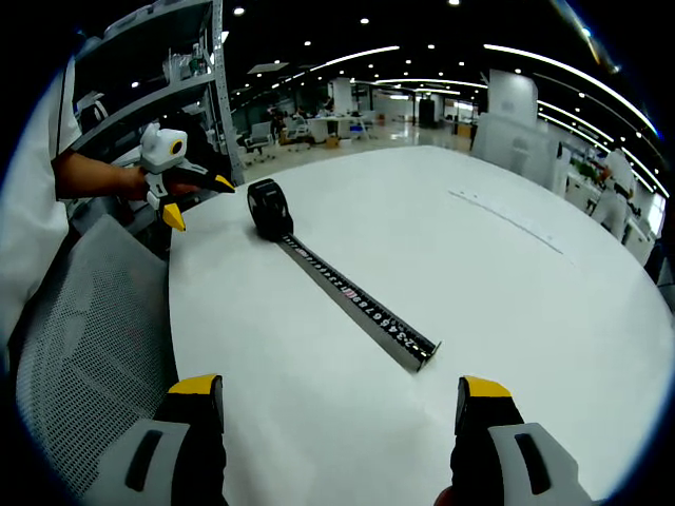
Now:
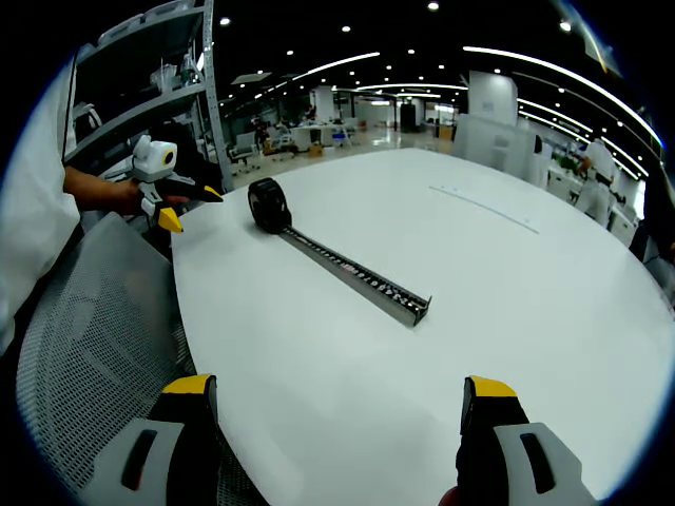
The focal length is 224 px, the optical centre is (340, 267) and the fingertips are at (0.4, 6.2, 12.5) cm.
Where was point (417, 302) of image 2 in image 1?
[424, 345]
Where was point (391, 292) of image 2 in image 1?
[396, 329]
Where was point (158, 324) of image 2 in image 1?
[150, 335]
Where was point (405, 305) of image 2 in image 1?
[409, 347]
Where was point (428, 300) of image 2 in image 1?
[437, 345]
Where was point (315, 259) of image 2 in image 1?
[314, 277]
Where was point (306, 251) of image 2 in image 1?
[305, 266]
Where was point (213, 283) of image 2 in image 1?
[208, 290]
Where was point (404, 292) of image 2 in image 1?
[410, 331]
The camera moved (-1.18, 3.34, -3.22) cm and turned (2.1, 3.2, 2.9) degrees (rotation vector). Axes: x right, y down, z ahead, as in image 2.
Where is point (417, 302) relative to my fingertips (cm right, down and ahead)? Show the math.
Same point in image 1: (424, 345)
Lens distortion: too large to triangulate
Depth ≈ 20.2 cm
Right of the camera ≈ 7.3 cm
Down from the camera ≈ 3.3 cm
From the fingertips = (right, down, depth) - fingertips = (7.3, 3.3, 20.2) - (0.4, 6.2, 12.5) = (6.9, -2.9, 7.7) cm
Is that point where the fingertips would close? no
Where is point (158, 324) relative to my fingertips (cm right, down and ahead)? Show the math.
Same point in image 1: (150, 335)
Lens distortion: too large to triangulate
Depth ≈ 20.7 cm
Right of the camera ≈ -23.0 cm
Down from the camera ≈ 7.2 cm
From the fingertips = (right, down, depth) - fingertips = (-23.0, 7.2, 20.7) - (0.4, 6.2, 12.5) = (-23.4, 1.0, 8.2) cm
Is that point where the fingertips would close? no
